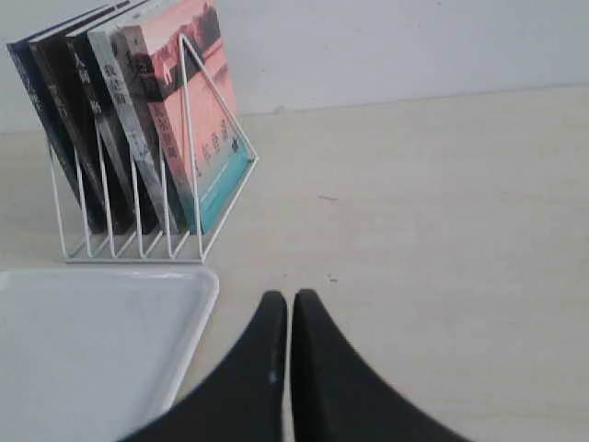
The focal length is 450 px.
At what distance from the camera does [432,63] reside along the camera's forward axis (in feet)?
2.010

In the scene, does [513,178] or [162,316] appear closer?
[162,316]

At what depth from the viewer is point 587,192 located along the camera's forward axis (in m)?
0.414

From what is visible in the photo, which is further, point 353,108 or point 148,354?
point 353,108

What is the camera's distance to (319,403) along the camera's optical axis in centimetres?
7.0

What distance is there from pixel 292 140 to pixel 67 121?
284 mm

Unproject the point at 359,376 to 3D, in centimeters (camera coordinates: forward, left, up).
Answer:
(7.8, -1.1, -3.0)

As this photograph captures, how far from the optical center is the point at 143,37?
352mm

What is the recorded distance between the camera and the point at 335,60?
2.081 feet

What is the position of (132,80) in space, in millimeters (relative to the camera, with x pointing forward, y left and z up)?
(390, 137, 104)

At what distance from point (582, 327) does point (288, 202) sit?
0.285m

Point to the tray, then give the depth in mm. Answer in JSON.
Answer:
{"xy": [93, 350], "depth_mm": 370}

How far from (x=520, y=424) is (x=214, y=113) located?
1.246 feet

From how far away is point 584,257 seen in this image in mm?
353

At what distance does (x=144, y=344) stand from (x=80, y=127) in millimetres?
212

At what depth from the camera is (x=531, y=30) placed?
567 millimetres

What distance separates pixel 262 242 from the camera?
0.445 m

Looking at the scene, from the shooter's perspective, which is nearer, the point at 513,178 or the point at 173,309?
the point at 173,309
